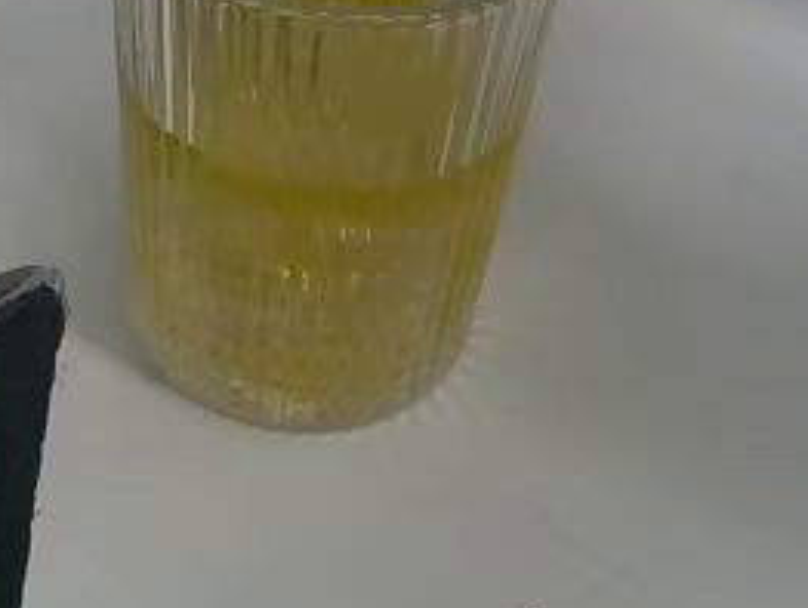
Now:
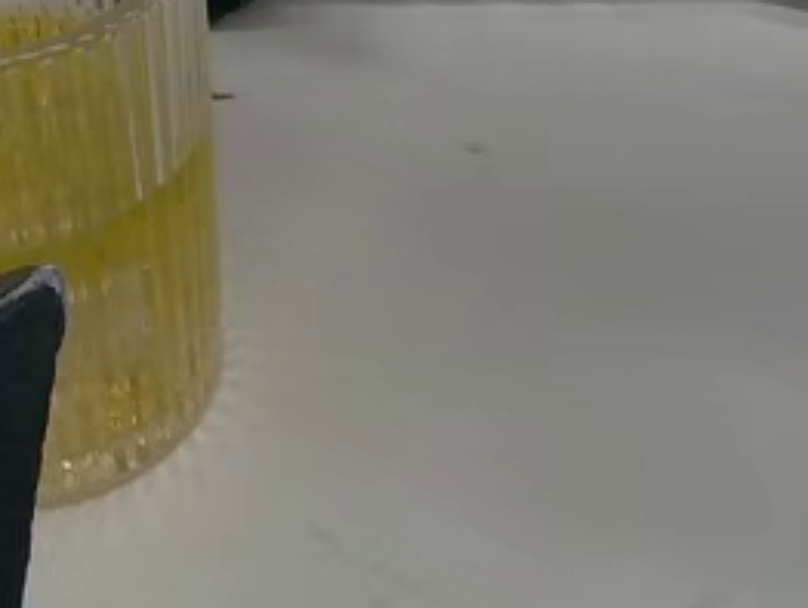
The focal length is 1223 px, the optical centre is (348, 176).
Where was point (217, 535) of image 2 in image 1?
[448, 491]
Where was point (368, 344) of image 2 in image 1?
[611, 340]
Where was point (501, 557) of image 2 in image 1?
[718, 572]
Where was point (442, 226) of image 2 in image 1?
[696, 240]
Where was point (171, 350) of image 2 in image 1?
[439, 309]
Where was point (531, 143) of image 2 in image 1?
[794, 176]
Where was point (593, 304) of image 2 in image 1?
out of view
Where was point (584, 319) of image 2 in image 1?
out of view
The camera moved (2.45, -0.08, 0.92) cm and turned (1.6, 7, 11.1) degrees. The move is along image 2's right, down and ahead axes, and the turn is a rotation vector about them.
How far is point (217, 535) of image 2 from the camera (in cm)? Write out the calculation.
Same point in image 1: (448, 491)
Lens distortion: small
Corrected for the turn = (448, 491) rotated by (-1.6, -7, -11.1) degrees = (362, 515)
Parallax in x = 362 - 217 = 145 px
Pixels from centre = 362 - 348 = 14 px
Depth = (focal length · move right - pixels from centre · move ahead) / parallax = (1223 · 2.45 - 14 · 0.92) / 145 = (2996.35 - 12.88) / 145 = 2983.47 / 145 = 20.6 cm
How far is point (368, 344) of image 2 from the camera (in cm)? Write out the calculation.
Same point in image 1: (611, 340)
Lens distortion: small
Corrected for the turn = (611, 340) rotated by (-1.6, -7, -11.1) degrees = (489, 332)
Parallax in x = 489 - 368 = 121 px
Pixels from centre = 489 - 348 = 141 px
Depth = (focal length · move right - pixels from centre · move ahead) / parallax = (1223 · 2.45 - 141 · 0.92) / 121 = (2996.35 - 129.72) / 121 = 2866.63 / 121 = 23.7 cm
